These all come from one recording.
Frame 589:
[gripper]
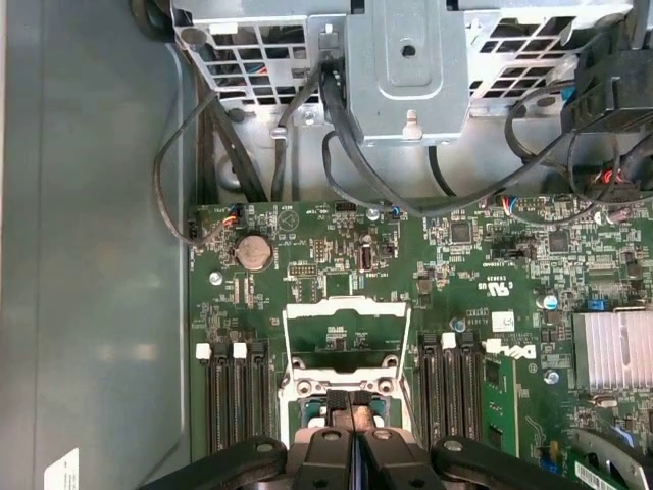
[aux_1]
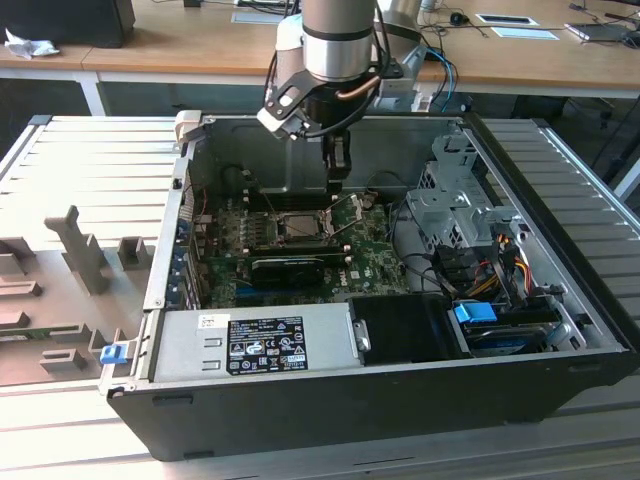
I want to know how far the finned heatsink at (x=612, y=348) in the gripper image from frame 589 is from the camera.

22.5 cm

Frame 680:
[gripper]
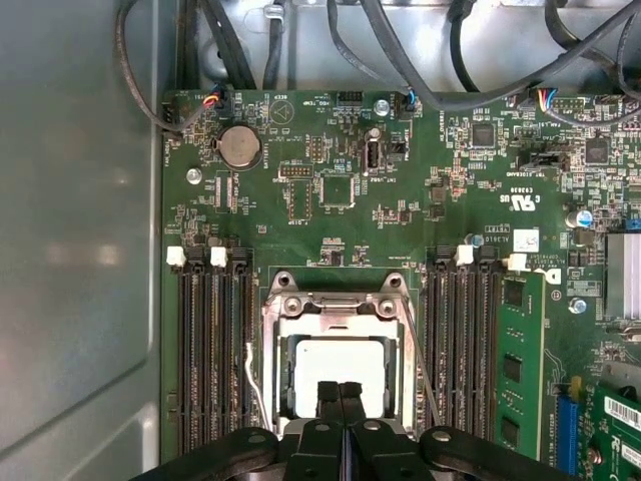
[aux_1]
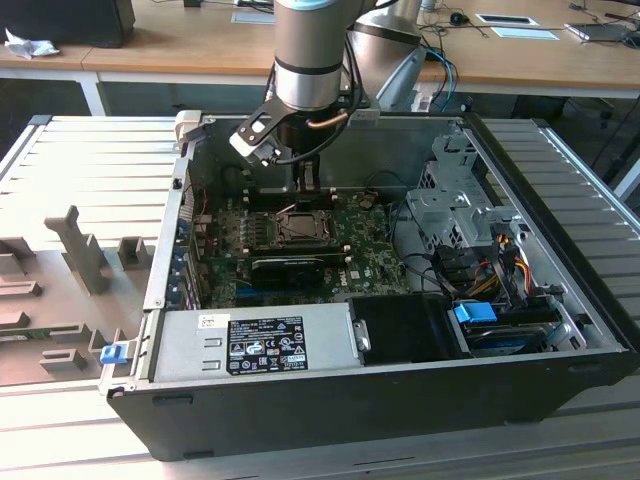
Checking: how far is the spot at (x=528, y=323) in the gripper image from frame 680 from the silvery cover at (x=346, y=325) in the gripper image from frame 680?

8.1 cm

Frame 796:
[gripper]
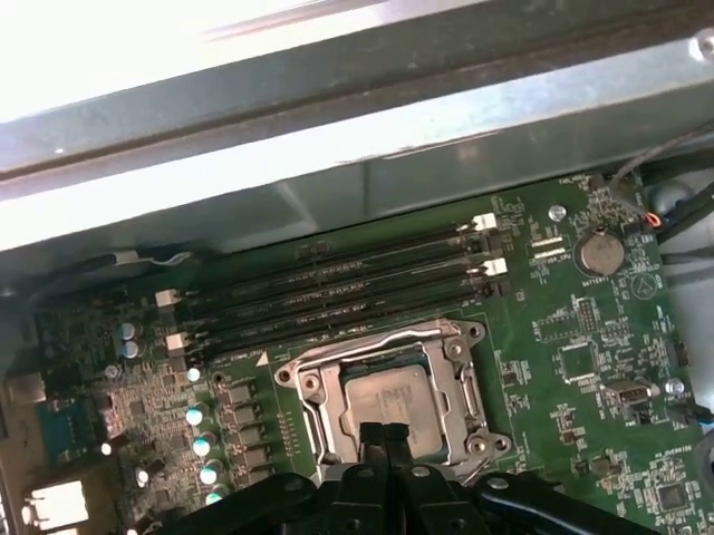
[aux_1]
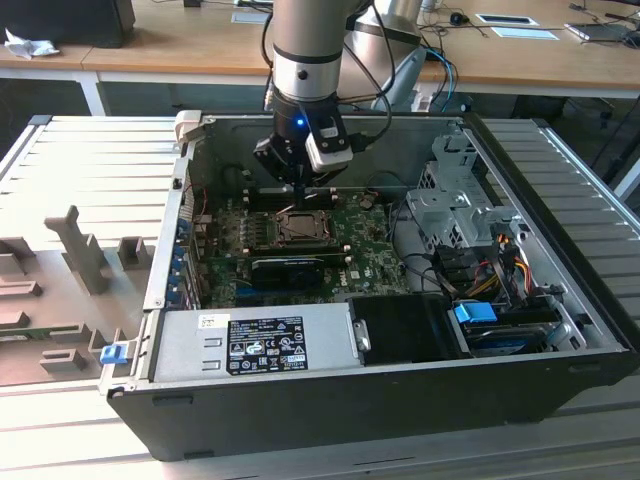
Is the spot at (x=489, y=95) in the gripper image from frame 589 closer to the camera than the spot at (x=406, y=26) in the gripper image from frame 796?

no

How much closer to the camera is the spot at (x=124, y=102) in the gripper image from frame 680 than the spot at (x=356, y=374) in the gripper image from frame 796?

4.1 cm

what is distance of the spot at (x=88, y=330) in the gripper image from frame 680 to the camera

14.4 cm

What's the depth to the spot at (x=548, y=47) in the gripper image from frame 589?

19.5 cm

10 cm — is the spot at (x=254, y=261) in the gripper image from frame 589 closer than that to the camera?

no

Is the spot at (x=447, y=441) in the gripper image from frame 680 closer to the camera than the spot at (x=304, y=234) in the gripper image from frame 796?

yes

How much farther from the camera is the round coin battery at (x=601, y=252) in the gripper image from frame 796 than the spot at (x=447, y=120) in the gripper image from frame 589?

4.5 cm

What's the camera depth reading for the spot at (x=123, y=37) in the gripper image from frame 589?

17.8 cm

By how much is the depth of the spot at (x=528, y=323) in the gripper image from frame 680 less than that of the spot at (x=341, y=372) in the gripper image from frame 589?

5.9 cm

